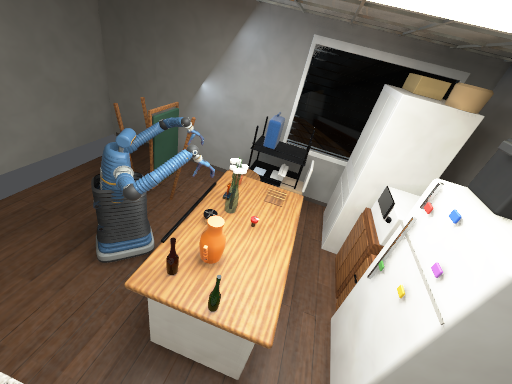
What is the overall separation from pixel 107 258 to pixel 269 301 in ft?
6.025

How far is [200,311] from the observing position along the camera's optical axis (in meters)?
1.389

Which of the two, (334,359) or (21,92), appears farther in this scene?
(21,92)

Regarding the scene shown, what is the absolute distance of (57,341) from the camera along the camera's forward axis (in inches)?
72.83

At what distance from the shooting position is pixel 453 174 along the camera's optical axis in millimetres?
3051

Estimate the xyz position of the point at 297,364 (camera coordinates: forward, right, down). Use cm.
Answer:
(207.6, 36.5, 151.9)

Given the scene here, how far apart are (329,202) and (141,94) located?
377.9 cm

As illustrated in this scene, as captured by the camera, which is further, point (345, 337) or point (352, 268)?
point (352, 268)

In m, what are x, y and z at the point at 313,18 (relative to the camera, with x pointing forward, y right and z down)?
(3.010, 0.734, -2.214)

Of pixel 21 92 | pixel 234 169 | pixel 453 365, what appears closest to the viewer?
pixel 453 365

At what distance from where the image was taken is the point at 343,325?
2.115m

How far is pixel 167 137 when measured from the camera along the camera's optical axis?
9.902 ft

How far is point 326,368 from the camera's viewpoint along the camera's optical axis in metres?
2.100

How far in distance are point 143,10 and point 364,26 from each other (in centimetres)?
314.6

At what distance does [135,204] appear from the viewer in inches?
89.66

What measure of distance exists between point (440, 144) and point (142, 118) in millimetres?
4574

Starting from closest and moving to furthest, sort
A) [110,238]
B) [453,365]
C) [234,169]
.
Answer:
[453,365]
[234,169]
[110,238]

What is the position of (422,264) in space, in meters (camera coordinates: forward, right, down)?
(1.355, 0.956, 0.416)

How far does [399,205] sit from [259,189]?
4.533 ft

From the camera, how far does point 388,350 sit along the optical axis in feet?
4.570

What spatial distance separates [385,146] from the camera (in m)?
2.462

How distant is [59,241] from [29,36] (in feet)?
8.771

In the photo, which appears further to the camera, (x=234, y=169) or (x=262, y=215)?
(x=262, y=215)
